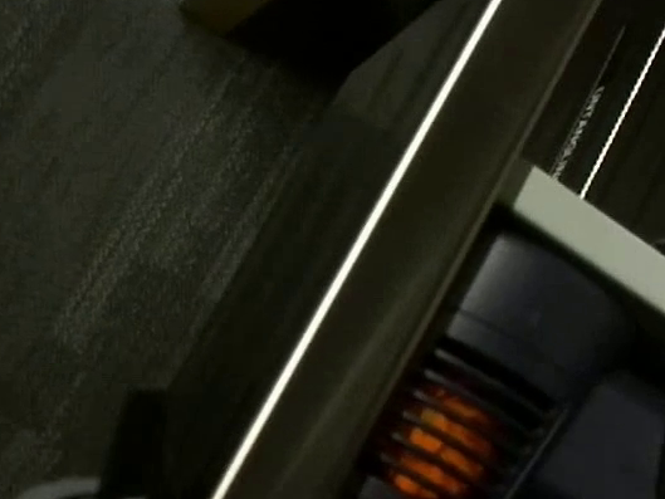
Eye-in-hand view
Question: depth from camera for pixel (201, 209)
No need to be exact.
Answer: 1.05 metres

Question: depth from camera for pixel (157, 164)
No need to be exact.
Answer: 1.03 metres

Question: depth from camera for pixel (191, 297)
No need to be exact.
Answer: 1.03 metres

Question: depth from camera for pixel (79, 6)
No need to be exact.
Answer: 1.03 metres

Question: depth from camera for pixel (553, 268)
No need to be exact.
Answer: 0.21 metres

